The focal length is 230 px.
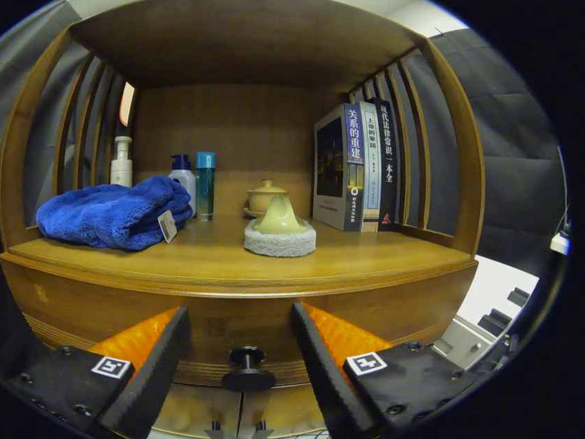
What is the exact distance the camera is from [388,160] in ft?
1.25

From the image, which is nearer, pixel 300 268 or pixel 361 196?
pixel 300 268

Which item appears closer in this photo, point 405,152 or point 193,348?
point 193,348

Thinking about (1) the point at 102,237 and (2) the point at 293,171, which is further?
(2) the point at 293,171

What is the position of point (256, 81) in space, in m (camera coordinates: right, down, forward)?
(-0.067, -0.403, 0.472)

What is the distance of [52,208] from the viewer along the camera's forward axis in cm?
15.5

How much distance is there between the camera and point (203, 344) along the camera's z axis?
0.485ft

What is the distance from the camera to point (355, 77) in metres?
0.43

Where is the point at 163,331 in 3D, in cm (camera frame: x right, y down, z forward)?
(-6.8, 7.4, 9.7)

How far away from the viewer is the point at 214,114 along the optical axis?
48.0 centimetres

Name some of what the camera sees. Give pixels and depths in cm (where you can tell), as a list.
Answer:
- slim teal bottle [205, 185]: 42.0 cm
- wooden cabinet [457, 170]
- crumpled blue towel [112, 214]: 16.4 cm
- saucer [249, 212]: 45.9 cm
- pale pump bottle [121, 162]: 34.7 cm

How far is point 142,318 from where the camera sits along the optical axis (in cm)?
13.6

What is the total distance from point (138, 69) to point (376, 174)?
1.857 ft

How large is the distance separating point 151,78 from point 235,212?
0.45 meters

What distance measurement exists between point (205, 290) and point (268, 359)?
9.6cm

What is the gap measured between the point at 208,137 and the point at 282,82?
0.842 ft

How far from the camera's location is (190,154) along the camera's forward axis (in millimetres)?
485

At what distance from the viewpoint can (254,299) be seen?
0.15 m
